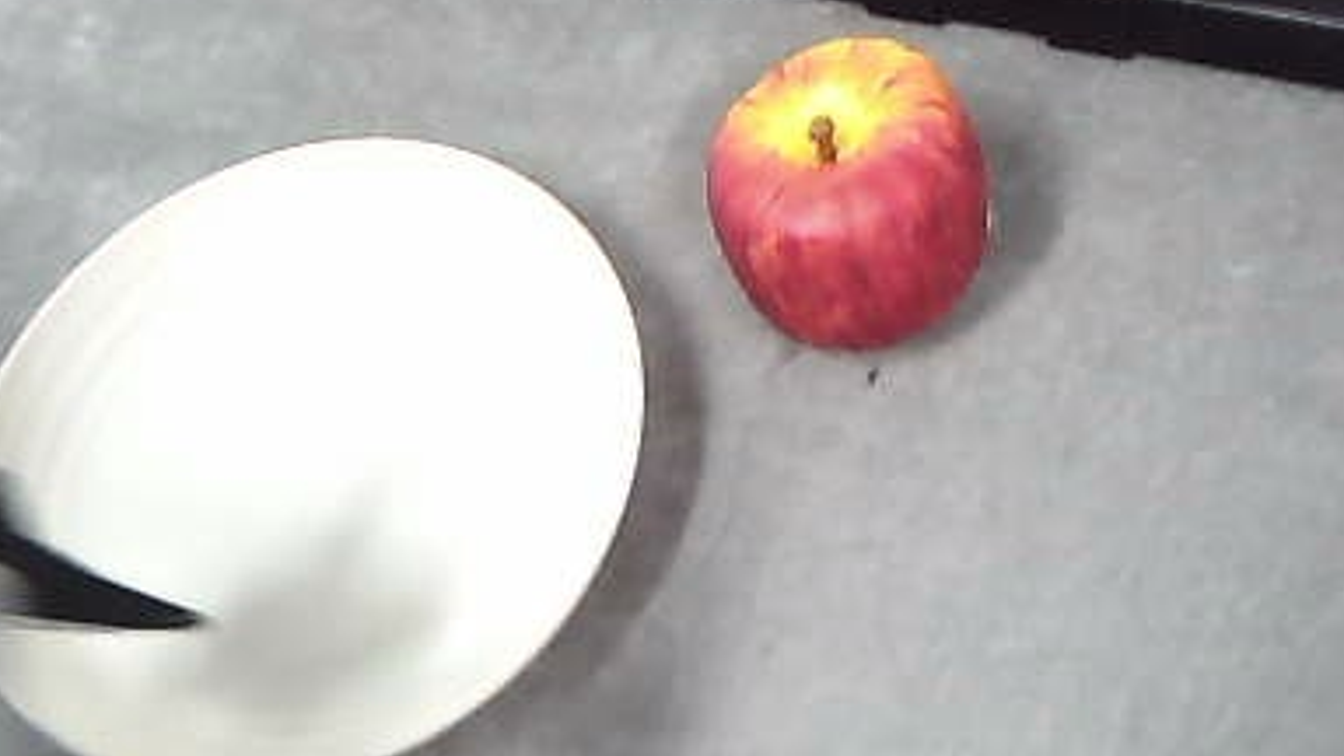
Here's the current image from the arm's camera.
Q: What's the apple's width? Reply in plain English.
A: About 0.066 m, judging by the image.
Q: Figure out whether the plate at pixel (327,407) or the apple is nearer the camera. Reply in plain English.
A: The apple is closer to the camera.
